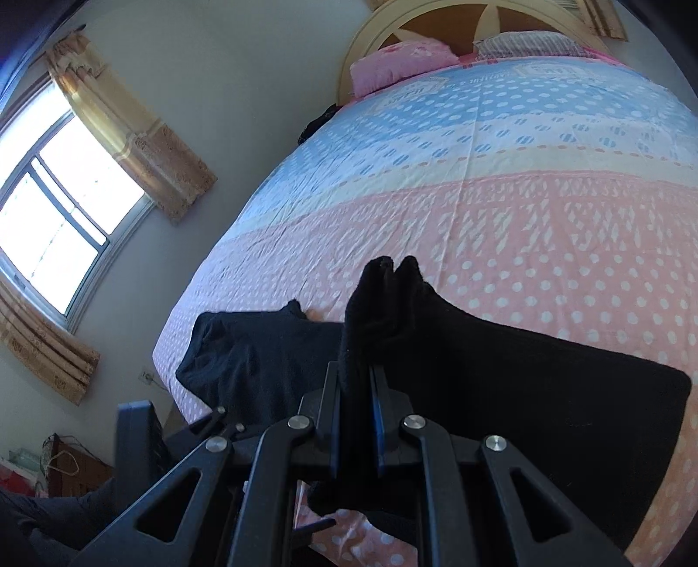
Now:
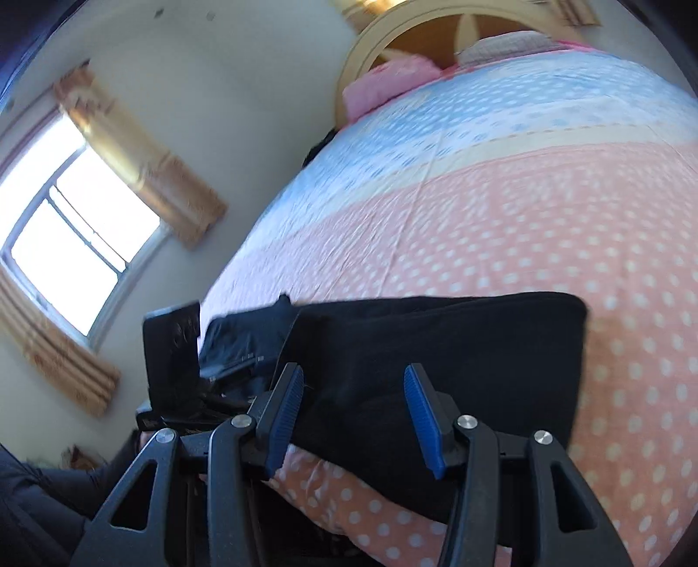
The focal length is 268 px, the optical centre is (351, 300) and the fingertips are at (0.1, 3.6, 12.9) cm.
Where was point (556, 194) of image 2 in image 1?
[625, 235]
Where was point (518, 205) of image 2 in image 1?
[588, 240]
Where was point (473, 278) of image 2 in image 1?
[552, 326]
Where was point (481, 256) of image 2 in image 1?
[557, 299]
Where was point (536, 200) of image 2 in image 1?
[606, 238]
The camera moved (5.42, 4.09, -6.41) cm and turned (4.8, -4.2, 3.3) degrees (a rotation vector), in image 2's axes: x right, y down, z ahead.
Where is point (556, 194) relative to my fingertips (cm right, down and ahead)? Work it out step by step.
Match in image 1: (625, 235)
Lens distortion: too large to triangulate
Depth by eye ≈ 19.1 cm
Right of the camera ≈ 20.2 cm
Down from the camera ≈ -10.5 cm
From the fingertips = (right, down, depth) - fingertips = (20.2, -10.5, 19.1) - (0.1, 3.6, 12.9) = (20.1, -14.1, 6.2) cm
Between the fingers? no
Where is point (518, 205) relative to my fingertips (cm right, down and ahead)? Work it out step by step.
Match in image 1: (588, 240)
Lens distortion: too large to triangulate
Depth by eye ≈ 21.8 cm
Right of the camera ≈ 16.7 cm
Down from the camera ≈ -9.5 cm
From the fingertips = (right, down, depth) - fingertips = (16.7, -9.5, 21.8) - (0.1, 3.6, 12.9) = (16.6, -13.1, 8.9) cm
Between the fingers? no
